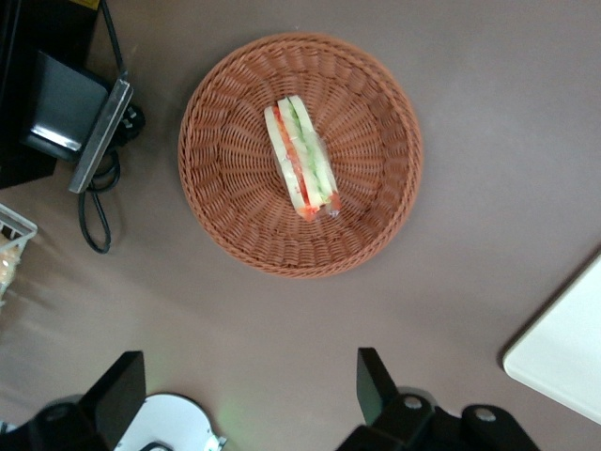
What is the true 3D distance from the basket at (x=225, y=189) to the sandwich at (x=300, y=158) (millimetres)? Answer: 150
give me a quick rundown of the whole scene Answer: A round reddish-brown wicker basket with a sandwich in it sits on a plain greyish surface. Black equipment with a cable is at the upper left, part of a white basket is at the left edge, and a white flat object with a rounded corner is at the right. Black gripper parts show along the bottom, with a round white object between them.
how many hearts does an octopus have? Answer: An octopus has three hearts.
Which of the tray at (x=563, y=348) and point (x=157, y=40) is at the greater distance from the camera? Answer: tray at (x=563, y=348)
How far apart, point to point, are the tray at (x=563, y=348) and point (x=534, y=419) (millimetres)? Answer: 150
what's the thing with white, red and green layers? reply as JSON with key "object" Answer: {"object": "sandwich"}
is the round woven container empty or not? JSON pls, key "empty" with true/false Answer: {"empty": false}
